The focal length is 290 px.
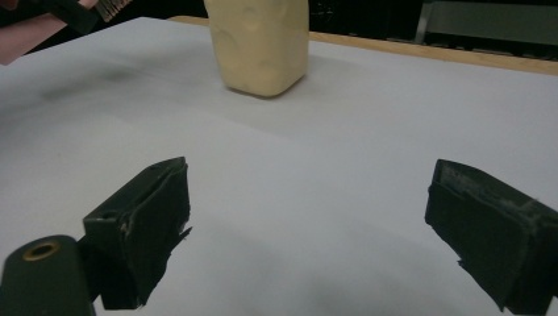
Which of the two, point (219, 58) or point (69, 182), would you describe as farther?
point (219, 58)

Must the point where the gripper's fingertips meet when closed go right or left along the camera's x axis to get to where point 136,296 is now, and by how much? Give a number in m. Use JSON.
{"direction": "left", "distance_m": 0.041}

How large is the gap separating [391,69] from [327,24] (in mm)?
1618

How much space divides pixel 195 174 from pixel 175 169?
0.15 metres

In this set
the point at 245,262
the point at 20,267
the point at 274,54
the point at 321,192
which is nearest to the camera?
the point at 20,267

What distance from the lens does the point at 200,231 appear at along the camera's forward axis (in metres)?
0.18

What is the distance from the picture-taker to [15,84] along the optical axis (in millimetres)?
387

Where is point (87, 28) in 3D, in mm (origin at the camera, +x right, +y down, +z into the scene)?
(-192, -130, 286)

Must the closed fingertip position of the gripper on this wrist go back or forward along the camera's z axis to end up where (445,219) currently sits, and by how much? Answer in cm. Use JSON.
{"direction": "back", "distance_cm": 2.9}

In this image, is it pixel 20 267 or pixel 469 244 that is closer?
pixel 20 267

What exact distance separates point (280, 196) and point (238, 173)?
0.04 m

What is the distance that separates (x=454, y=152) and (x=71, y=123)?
36.2 cm

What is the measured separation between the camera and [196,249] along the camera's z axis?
173mm

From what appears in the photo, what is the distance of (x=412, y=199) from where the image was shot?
0.19 m

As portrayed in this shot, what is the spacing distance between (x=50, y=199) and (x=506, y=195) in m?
0.27

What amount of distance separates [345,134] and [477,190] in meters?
0.18

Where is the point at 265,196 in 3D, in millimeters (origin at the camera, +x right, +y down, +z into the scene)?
(-9, 27, 201)

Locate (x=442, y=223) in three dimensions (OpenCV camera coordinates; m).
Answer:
(0.049, 0.019, 0.085)

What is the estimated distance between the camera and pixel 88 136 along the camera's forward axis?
0.28m

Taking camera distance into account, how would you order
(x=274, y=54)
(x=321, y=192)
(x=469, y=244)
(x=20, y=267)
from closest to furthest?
1. (x=20, y=267)
2. (x=469, y=244)
3. (x=321, y=192)
4. (x=274, y=54)

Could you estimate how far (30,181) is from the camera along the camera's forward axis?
0.23 meters

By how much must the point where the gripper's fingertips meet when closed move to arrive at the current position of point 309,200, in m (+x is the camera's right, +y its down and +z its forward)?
(0.013, 0.023, 0.083)

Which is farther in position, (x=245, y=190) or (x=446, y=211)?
(x=245, y=190)

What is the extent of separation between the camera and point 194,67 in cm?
38.3

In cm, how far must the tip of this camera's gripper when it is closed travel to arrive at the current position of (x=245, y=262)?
8.0

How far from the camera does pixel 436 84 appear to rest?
302mm

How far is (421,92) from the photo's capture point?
0.29 metres
